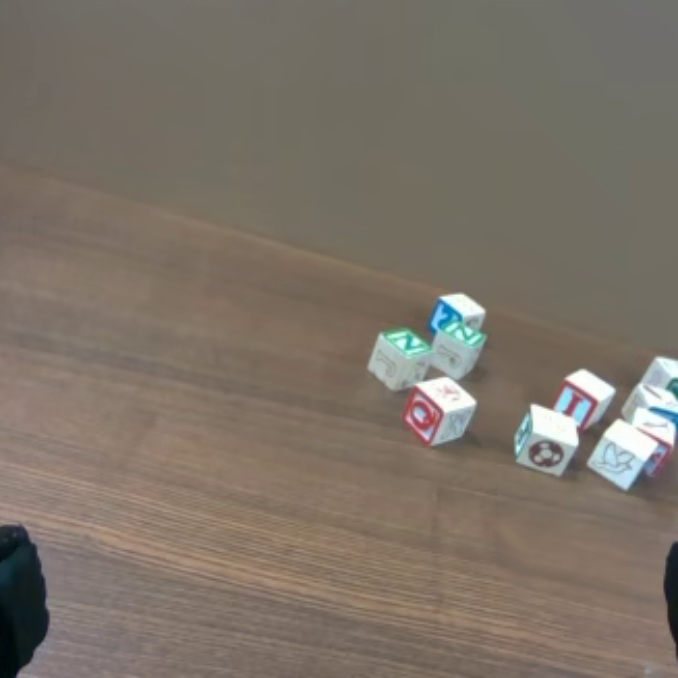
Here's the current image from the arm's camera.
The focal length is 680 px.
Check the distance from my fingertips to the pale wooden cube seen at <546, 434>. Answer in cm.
The distance from the fingertips to the pale wooden cube seen at <546, 434> is 34.5 cm.

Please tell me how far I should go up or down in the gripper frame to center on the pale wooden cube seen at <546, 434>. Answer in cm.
The up/down move of the end effector in its own frame that lines it up with the pale wooden cube seen at <546, 434> is 17.4 cm down.

